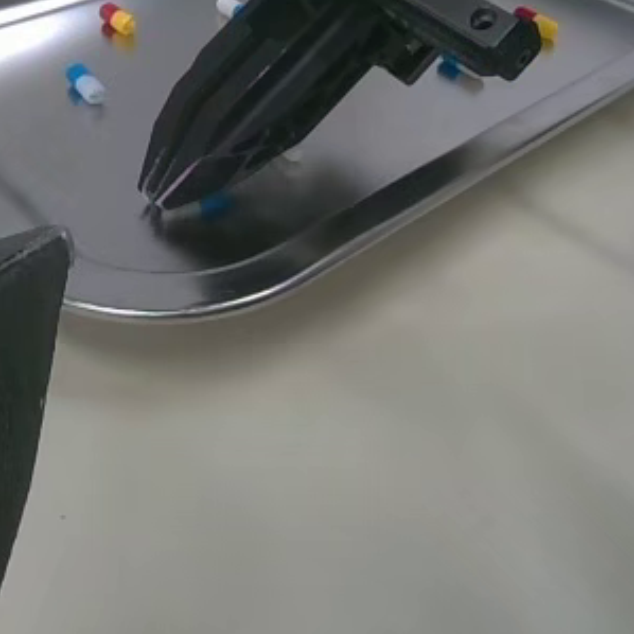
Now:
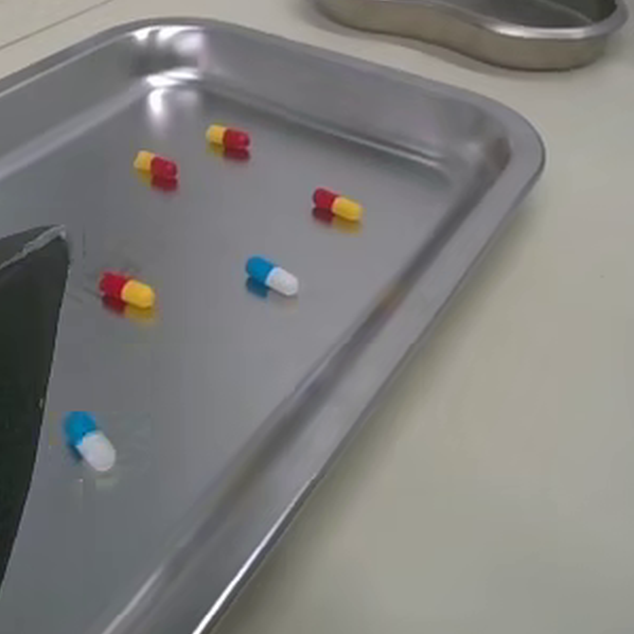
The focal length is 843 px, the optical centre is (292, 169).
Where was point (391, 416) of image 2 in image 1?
[557, 175]
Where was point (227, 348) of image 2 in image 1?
[413, 105]
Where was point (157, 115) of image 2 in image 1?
out of view
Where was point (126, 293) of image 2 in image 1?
hidden
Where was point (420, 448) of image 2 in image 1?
[581, 201]
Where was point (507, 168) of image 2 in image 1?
out of view
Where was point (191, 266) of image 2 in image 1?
hidden
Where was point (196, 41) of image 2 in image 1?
out of view
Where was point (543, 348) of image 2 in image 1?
out of view
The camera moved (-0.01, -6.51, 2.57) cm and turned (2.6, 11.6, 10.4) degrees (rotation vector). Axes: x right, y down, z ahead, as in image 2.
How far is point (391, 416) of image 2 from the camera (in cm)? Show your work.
Same point in image 1: (557, 175)
Lens distortion: small
Corrected for the turn = (557, 175) rotated by (-2.6, -11.6, -10.4) degrees = (380, 181)
Parallax in y = 181 - 416 = -235 px
Pixels from centre = 181 - 169 = 12 px
Depth = (focal length · move down - pixels from centre · move ahead) / parallax = (843 · (-6.51) - 12 · 2.57) / (-235) = (-5487.93 - 30.84) / (-235) = -5518.77 / (-235) = 23.5 cm
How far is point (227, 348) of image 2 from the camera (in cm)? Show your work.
Same point in image 1: (413, 105)
Lens distortion: small
Corrected for the turn = (413, 105) rotated by (-2.6, -11.6, -10.4) degrees = (232, 138)
Parallax in y = 138 - 348 = -210 px
Pixels from centre = 138 - 169 = -31 px
Depth = (focal length · move down - pixels from centre · move ahead) / parallax = (843 · (-6.51) - (-31) · 2.57) / (-210) = (-5487.93 - (-79.67)) / (-210) = -5408.26 / (-210) = 25.8 cm
